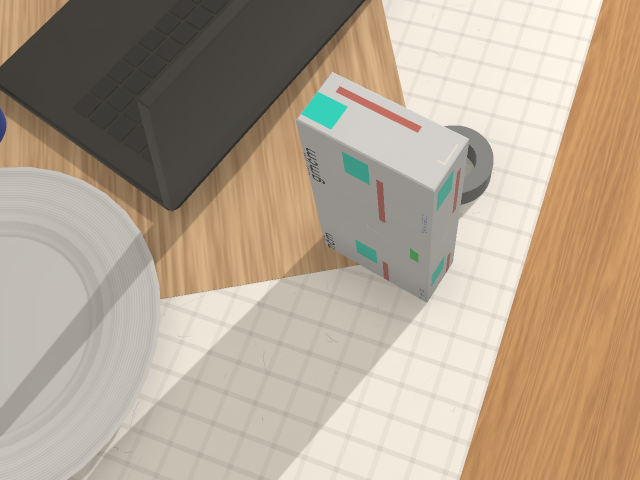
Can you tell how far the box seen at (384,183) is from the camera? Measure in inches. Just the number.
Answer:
16.7
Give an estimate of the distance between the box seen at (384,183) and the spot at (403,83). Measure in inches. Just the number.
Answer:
8.8
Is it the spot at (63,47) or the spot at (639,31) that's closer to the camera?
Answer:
spot at (63,47)
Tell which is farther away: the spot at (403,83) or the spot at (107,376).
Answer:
spot at (403,83)
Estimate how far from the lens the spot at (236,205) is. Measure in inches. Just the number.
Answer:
23.5
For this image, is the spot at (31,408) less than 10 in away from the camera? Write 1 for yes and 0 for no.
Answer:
0
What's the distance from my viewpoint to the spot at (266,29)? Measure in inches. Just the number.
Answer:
19.2
